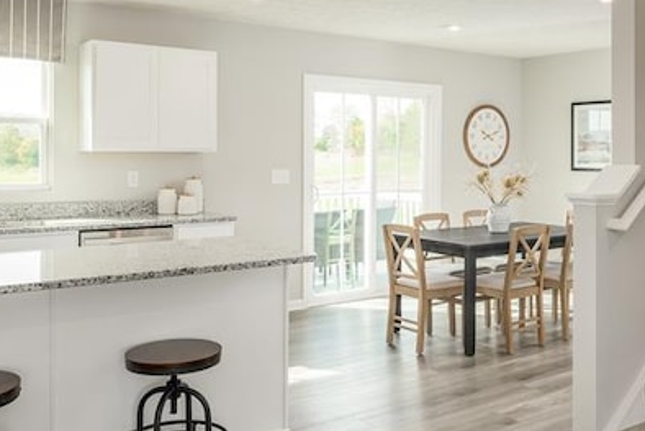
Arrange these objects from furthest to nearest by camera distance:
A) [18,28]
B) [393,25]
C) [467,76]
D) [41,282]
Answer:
[467,76], [393,25], [18,28], [41,282]

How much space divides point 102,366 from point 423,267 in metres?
2.55

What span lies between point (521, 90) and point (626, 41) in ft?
17.1

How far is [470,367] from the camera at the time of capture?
474 cm

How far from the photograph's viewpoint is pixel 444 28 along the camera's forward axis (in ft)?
20.6

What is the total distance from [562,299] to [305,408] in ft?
8.28

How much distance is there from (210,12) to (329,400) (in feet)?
10.6

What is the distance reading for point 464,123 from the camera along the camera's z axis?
771cm

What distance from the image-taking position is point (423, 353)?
509 centimetres

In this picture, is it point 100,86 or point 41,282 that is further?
point 100,86

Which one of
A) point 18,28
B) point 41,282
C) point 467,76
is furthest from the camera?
point 467,76

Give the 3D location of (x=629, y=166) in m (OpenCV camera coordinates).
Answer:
(1.33, -0.21, 3.09)

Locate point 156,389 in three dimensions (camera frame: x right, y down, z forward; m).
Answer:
(-0.66, 0.70, 3.07)

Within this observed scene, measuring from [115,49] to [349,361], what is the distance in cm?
272

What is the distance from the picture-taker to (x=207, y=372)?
11.4ft

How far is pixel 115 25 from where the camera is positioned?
18.7ft

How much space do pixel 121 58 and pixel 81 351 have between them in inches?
111

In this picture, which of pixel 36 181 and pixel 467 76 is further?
pixel 467 76

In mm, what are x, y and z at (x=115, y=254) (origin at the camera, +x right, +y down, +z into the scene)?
(-960, 183, 3589)

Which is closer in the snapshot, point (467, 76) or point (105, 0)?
point (105, 0)

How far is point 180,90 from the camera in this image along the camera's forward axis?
5659mm

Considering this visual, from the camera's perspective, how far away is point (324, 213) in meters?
6.91

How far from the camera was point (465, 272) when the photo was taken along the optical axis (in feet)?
16.7
